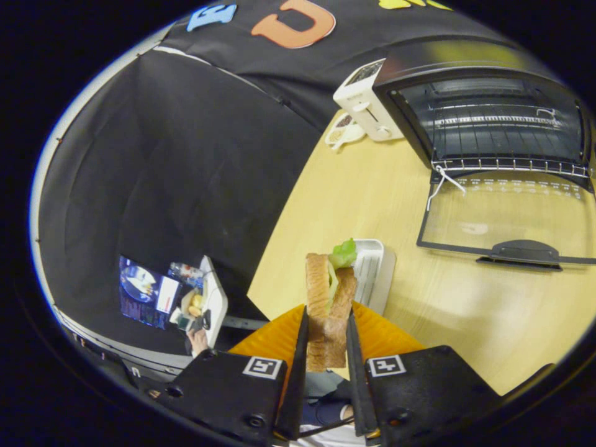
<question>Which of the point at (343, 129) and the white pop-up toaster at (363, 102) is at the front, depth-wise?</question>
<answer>the white pop-up toaster</answer>
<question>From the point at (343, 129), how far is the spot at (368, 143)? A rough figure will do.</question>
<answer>~13 cm</answer>
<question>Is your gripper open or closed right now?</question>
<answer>It is partly closed, with its jaws gripping an item between them.</answer>
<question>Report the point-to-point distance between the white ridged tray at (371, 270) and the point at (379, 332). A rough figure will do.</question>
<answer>~20 cm</answer>
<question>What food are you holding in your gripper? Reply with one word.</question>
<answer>Sandwich</answer>
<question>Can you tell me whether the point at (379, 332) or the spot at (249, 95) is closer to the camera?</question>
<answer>the point at (379, 332)</answer>
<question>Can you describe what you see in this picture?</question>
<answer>A gripper holds a sandwich with some lettuce over a light wooden table, near a white tray, a white toaster and a black toaster oven with its door open.</answer>
